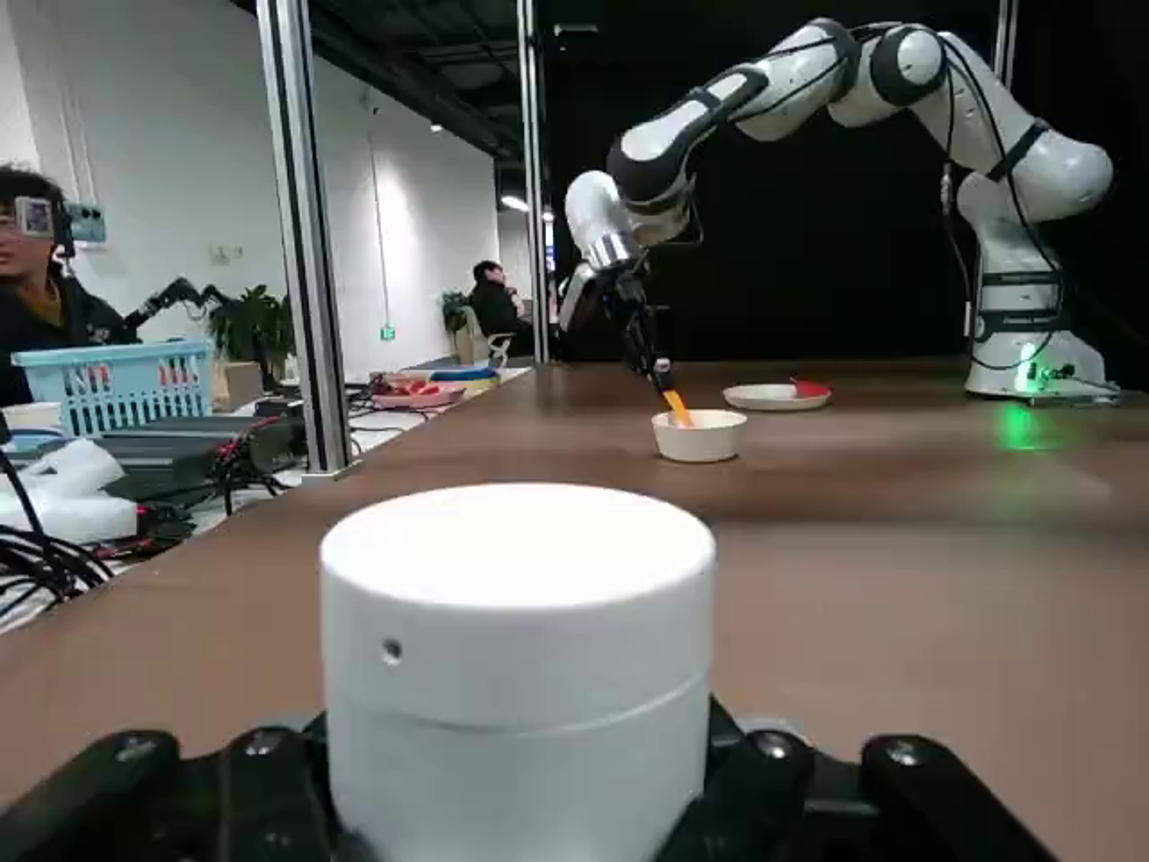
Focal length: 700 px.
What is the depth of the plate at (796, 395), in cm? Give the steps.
Real size ≈ 17.5 cm
Opposite edges: (724, 395), (830, 395)
Size in pixels = 830 − 724 = 106 px
Distance from the camera = focal length × real size ÷ size in pixels = 700 × 17.5 ÷ 106 = 115.6 cm
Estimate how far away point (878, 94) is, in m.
1.006
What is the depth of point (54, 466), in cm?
69.6
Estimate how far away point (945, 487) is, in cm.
69.8
